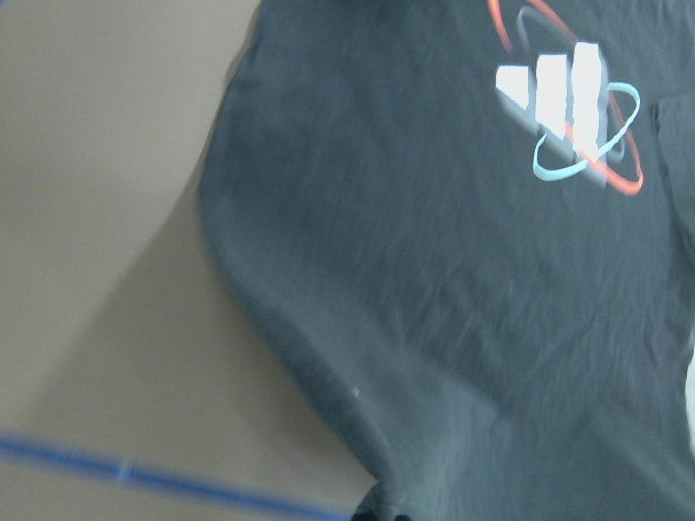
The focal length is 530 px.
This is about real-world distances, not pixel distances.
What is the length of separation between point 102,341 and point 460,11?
33.9 cm

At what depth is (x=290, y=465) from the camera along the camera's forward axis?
34.0 centimetres

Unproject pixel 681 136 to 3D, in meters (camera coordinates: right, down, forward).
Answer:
(0.350, -0.130, 0.557)

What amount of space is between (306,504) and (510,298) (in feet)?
0.718

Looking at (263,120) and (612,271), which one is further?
(612,271)

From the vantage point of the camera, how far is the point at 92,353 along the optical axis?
285mm

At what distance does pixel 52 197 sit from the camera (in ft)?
0.913

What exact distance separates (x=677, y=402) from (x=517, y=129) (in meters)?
0.344

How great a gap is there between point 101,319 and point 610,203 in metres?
0.443

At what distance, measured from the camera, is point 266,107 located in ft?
1.101

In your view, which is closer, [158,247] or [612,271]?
[158,247]

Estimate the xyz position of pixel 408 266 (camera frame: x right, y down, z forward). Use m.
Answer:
(0.043, 0.004, 0.376)

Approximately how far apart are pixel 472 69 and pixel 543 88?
81 mm

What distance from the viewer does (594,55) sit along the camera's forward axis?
489mm

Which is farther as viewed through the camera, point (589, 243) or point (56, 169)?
point (589, 243)

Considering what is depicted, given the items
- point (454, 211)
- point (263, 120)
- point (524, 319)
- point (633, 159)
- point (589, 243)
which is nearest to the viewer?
point (263, 120)

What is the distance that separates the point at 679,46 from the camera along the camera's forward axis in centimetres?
56.3

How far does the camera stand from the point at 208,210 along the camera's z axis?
0.315 m

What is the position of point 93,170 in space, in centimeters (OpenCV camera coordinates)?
(-13.8, -4.9, 28.9)

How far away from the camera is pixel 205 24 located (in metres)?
0.319

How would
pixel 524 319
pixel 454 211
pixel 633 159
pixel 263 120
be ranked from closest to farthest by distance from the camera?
pixel 263 120 → pixel 454 211 → pixel 524 319 → pixel 633 159

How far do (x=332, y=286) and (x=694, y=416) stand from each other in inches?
18.31

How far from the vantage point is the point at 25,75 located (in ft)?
0.894
